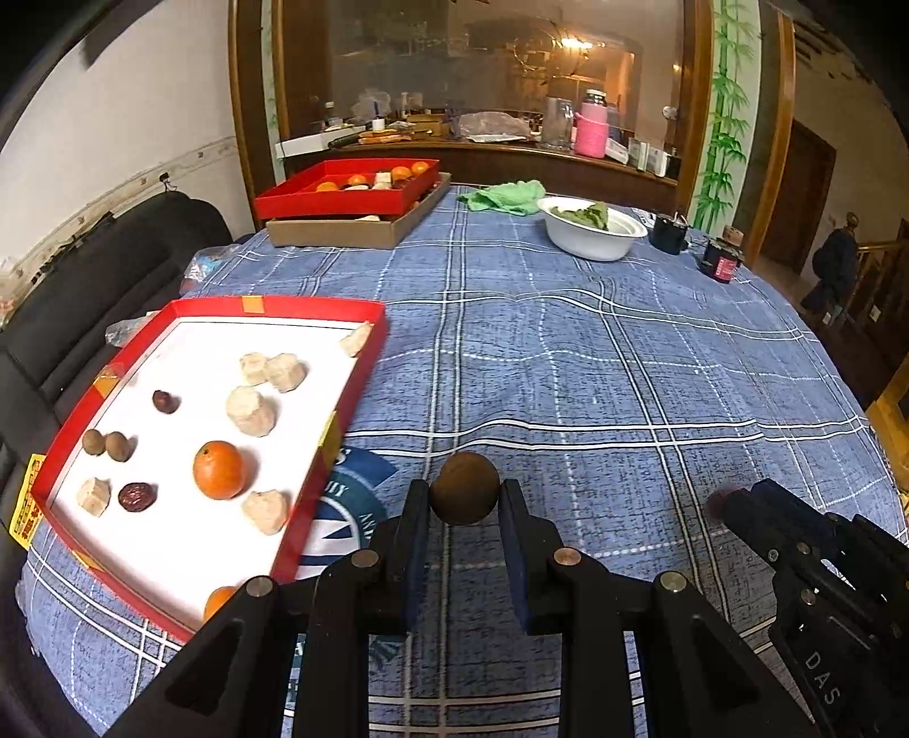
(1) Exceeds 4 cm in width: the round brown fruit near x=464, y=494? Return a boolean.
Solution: False
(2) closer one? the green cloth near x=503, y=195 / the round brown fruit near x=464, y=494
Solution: The round brown fruit is closer.
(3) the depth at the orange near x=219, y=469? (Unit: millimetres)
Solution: Somewhere near 155 mm.
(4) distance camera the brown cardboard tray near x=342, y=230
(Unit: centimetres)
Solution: Its depth is about 39.5 cm.
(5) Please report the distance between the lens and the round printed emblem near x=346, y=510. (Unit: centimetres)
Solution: Somewhere near 17.8 cm.
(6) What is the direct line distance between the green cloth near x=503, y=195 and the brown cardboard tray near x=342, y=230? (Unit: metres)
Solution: ~0.288 m
